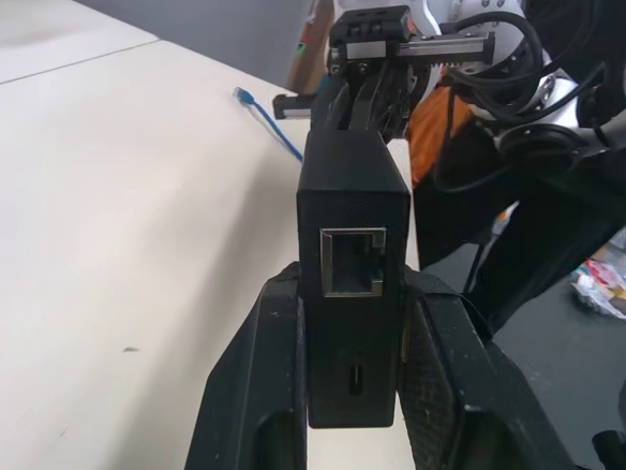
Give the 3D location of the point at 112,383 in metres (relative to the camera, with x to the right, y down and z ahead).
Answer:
(-0.097, 0.072, 0.202)

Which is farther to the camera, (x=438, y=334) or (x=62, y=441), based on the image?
(x=62, y=441)

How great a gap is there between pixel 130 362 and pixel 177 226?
0.391ft

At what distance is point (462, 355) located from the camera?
0.205 ft

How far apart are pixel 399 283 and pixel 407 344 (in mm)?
12

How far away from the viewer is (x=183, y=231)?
0.308 meters

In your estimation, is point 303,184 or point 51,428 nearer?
point 303,184

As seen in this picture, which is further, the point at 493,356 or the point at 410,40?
the point at 410,40

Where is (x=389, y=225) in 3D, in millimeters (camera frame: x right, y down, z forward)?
(14, -2, 76)

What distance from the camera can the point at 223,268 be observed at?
294mm

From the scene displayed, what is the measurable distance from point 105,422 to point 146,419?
18 millimetres

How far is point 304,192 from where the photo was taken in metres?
0.076

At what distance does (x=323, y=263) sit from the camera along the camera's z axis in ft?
0.255

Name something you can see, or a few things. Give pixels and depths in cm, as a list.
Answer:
- small black box [353, 295]: 7.9 cm

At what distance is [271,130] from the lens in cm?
50.3

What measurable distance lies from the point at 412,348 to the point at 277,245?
0.872ft

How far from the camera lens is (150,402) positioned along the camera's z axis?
20.2 centimetres

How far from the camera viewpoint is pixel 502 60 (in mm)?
295
